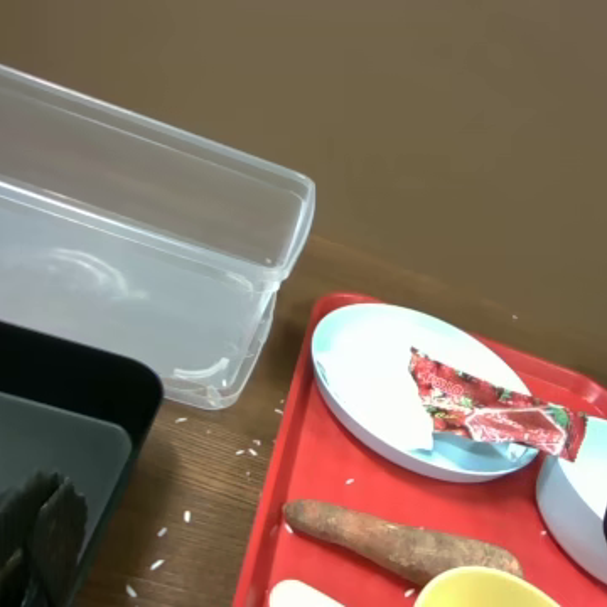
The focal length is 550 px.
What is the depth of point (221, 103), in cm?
55.0
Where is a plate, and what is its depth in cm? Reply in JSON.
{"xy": [365, 339], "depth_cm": 45.5}
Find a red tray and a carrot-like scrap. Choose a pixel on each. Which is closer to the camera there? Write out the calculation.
Red tray: at (488, 511), depth ≈ 34.8 cm
Carrot-like scrap: at (413, 550), depth ≈ 27.3 cm
Compare the depths: 27.3 < 34.8
Answer: carrot-like scrap
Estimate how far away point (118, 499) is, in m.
0.244
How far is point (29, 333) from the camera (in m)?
0.279
